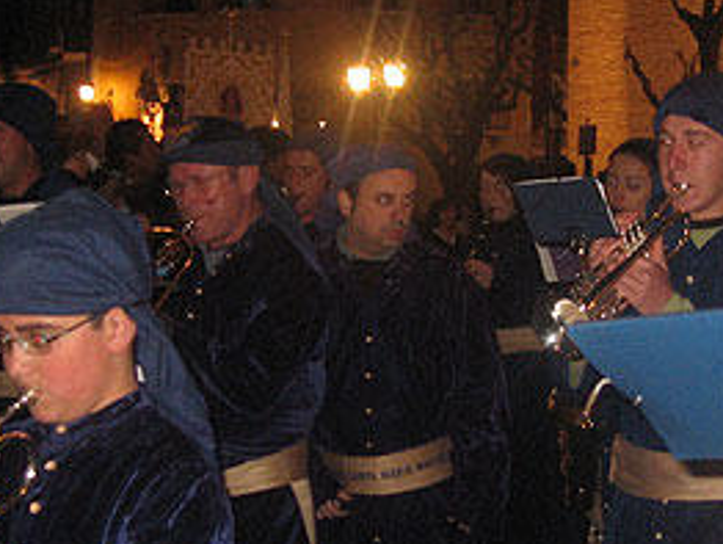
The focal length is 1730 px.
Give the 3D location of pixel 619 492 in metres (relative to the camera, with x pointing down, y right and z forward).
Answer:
(0.64, 0.74, 4.94)

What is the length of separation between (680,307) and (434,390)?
4.92ft

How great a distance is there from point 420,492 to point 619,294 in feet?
4.77

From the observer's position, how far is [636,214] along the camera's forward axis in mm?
7886

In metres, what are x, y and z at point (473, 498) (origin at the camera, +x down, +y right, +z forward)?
(0.80, 0.40, 6.10)

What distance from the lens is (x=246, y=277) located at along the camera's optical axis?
18.5 ft

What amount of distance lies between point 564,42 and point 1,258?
47307mm

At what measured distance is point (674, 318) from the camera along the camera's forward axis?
8.26 ft

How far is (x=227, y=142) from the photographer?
586cm

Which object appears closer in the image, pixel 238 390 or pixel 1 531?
pixel 1 531

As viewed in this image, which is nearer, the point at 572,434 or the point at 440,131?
the point at 572,434

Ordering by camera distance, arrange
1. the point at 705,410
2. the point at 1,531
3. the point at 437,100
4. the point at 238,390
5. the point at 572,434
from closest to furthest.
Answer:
1. the point at 705,410
2. the point at 1,531
3. the point at 238,390
4. the point at 572,434
5. the point at 437,100

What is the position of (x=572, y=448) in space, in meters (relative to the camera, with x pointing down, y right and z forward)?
(0.94, 1.12, 9.12)

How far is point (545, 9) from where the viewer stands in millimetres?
48058

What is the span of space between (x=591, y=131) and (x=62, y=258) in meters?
30.3

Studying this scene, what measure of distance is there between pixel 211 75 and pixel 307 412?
45.4m

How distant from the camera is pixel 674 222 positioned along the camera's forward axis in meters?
5.11

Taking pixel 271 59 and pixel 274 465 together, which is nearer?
pixel 274 465

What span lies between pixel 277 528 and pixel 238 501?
155 mm

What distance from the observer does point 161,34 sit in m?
53.6

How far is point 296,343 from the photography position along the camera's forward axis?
5548 millimetres

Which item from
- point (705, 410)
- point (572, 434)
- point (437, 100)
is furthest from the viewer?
point (437, 100)

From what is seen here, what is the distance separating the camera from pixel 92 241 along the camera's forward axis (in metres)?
3.61
